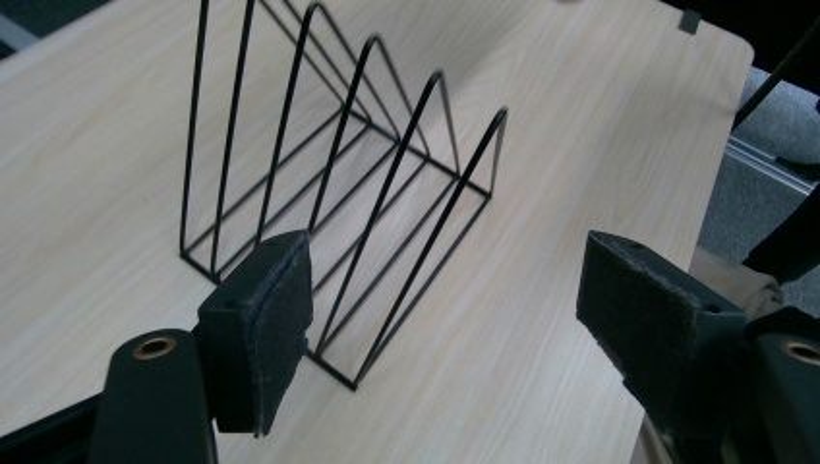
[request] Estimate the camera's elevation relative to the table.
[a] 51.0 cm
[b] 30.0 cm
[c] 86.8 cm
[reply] b
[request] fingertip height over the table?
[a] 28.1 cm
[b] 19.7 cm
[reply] b
